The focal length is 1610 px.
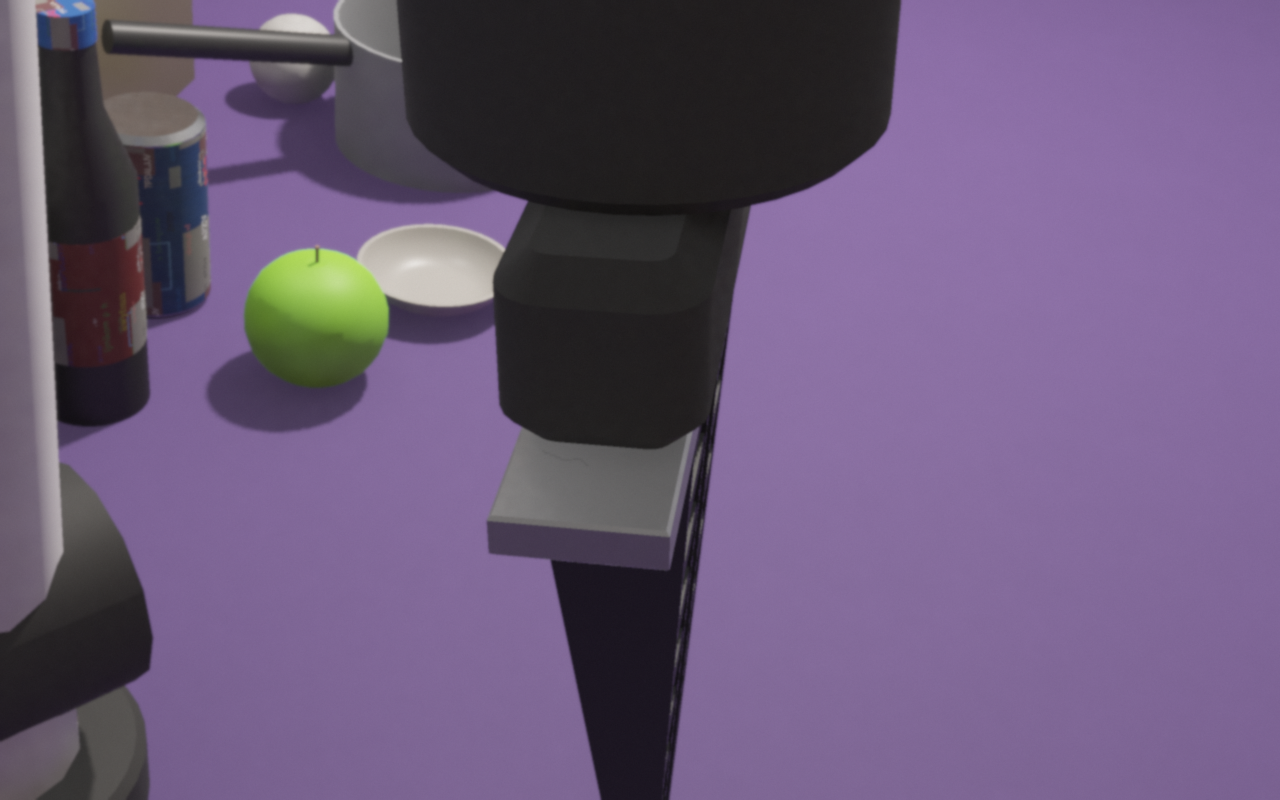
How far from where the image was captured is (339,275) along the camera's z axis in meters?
0.901

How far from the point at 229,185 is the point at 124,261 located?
0.291 meters

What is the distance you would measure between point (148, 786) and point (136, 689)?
66 mm

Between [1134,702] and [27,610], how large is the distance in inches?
20.73

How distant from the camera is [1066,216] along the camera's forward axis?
1.242 meters

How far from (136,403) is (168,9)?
0.406m

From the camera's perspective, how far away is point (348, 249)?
106.7cm

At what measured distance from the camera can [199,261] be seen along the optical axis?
3.172 feet

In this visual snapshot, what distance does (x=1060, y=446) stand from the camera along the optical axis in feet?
3.225

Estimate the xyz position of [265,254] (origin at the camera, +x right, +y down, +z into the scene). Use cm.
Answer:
(-24.5, -9.5, 104.9)

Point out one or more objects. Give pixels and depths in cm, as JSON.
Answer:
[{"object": "can", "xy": [168, 197], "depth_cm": 92.5}]

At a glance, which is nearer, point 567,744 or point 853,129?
point 853,129

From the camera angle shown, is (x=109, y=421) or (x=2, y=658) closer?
(x=2, y=658)

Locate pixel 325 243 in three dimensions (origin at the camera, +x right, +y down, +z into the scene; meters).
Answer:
(-0.210, -0.104, 1.069)

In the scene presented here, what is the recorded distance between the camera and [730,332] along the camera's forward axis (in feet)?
3.420

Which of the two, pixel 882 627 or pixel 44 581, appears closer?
pixel 44 581

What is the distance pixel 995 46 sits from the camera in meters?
1.516

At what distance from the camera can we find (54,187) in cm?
79.8
